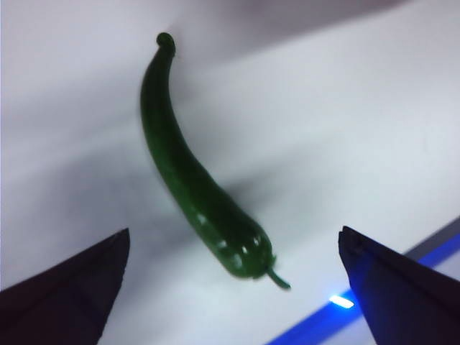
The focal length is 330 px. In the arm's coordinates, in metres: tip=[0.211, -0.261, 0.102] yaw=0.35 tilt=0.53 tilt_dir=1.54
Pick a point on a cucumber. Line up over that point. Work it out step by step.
Cucumber: pixel (192, 173)
Going straight down, the gripper lands at: (218, 233)
Offset right in the image ≈ -0.014 m
Offset up in the image ≈ 0.033 m
Image right, in the arm's axes = (cos(yaw), sin(yaw)) = (cos(0.35), sin(0.35)) = (0.939, 0.343)
Image up, in the arm's axes = (-sin(yaw), cos(yaw)) = (-0.343, 0.939)
Move = offset right × image right + offset up × image up = -0.014 × (0.939, 0.343) + 0.033 × (-0.343, 0.939) = (-0.024, 0.026) m
Goal = tip + move = (0.211, -0.261) + (-0.024, 0.026) = (0.187, -0.235) m
Distance to move = √((-0.024)² + 0.026²) = 0.035 m
Lined up to begin with (within 0.02 m)? 0.035 ≥ 0.02, so no
